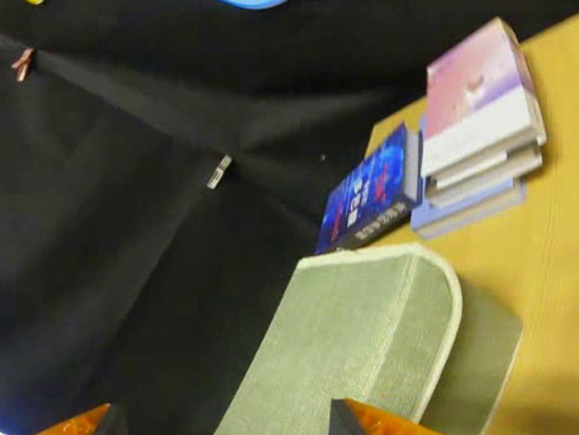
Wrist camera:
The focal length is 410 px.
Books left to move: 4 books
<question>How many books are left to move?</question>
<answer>There are 4 books left to move.</answer>
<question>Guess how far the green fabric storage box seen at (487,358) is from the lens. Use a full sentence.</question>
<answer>By my estimate, the green fabric storage box seen at (487,358) is 0.338 metres from the camera.</answer>
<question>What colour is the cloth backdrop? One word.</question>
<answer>Black</answer>
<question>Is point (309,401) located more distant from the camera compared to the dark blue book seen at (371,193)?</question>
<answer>no</answer>
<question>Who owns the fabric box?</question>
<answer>I can't tell from the photo who owns the fabric box.</answer>
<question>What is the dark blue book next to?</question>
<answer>The dark blue book is next to a stack of books.</answer>
